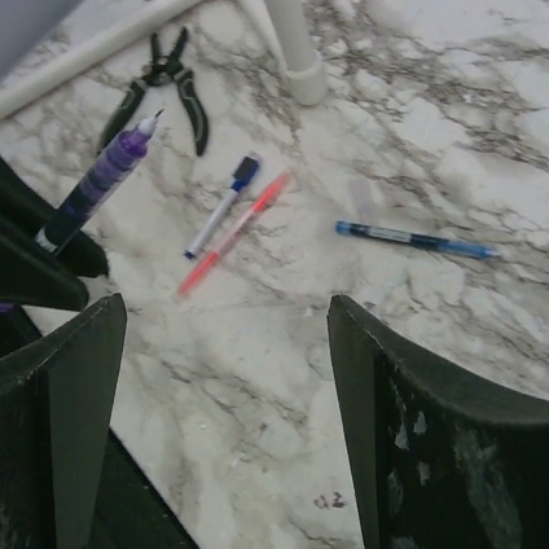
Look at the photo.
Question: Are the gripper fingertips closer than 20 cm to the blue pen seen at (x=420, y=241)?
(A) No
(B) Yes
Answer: (A)

